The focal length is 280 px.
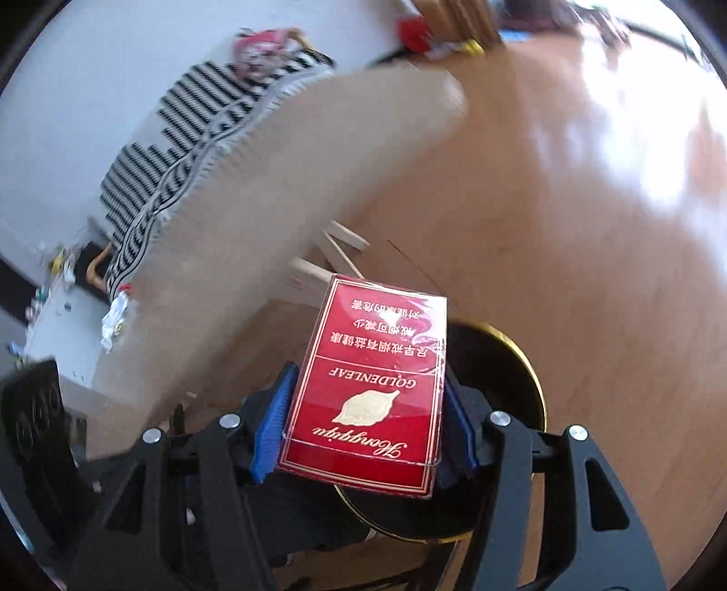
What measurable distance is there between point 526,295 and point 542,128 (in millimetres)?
670

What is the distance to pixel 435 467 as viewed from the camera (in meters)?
0.077

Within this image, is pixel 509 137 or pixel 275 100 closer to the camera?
pixel 509 137

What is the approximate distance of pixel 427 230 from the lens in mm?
748

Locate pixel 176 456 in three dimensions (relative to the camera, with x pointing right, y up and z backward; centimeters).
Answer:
(-5.8, -4.9, -6.1)

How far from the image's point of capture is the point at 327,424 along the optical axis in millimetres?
88

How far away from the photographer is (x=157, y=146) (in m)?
1.161

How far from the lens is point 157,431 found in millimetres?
64

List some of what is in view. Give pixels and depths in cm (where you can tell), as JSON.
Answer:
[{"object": "red cigarette pack", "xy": [370, 386], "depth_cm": 9.5}, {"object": "bin", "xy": [522, 363]}]

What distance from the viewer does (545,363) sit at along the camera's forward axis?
17.63 inches

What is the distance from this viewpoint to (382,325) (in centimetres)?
11.0

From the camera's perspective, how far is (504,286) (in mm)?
567

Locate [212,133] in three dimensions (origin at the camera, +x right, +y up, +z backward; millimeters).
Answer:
(-693, 746, -962)

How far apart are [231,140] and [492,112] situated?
110.2 cm

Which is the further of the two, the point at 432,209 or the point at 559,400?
the point at 432,209

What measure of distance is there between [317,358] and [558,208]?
28.96 inches

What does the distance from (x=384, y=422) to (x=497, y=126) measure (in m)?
1.104

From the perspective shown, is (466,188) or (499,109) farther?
(499,109)
